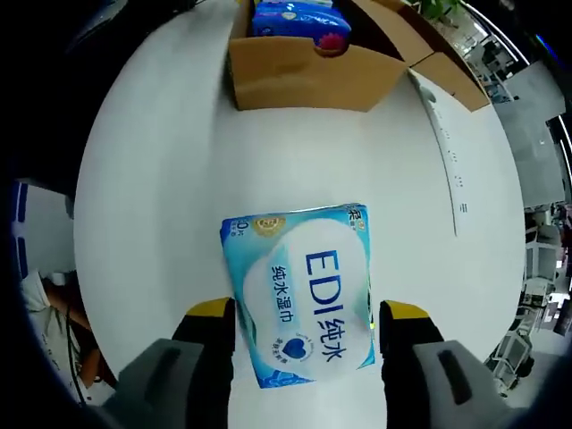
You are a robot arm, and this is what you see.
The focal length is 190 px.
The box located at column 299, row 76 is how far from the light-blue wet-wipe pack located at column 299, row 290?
163 millimeters

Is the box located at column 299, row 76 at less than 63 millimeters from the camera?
No

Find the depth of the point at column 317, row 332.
97 millimeters

